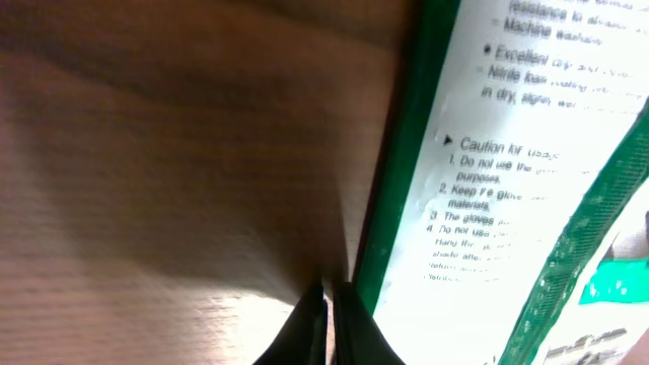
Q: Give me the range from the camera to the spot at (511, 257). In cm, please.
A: about 10.4 centimetres
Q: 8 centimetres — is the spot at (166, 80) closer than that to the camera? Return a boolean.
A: true
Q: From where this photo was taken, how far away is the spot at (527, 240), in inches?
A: about 4.0 inches
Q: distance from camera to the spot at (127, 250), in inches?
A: about 2.9 inches
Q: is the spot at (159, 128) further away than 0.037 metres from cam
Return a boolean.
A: true
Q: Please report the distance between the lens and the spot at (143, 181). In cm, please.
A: about 6.9 centimetres
